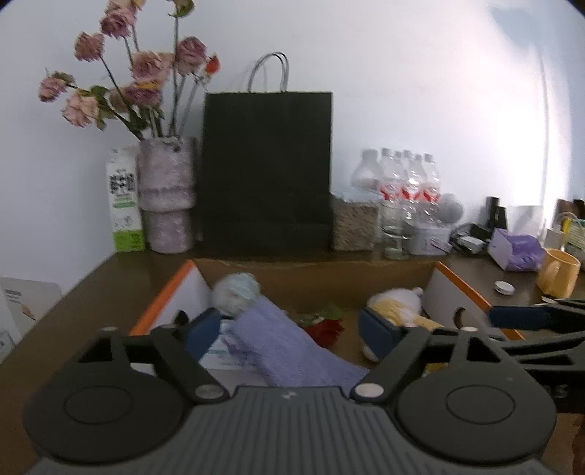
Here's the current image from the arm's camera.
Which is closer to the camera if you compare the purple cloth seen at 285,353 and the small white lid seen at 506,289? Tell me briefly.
Closer: the purple cloth
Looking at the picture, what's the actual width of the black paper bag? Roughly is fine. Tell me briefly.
The black paper bag: about 10 inches.
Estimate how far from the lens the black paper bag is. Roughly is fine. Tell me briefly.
About 20 inches.
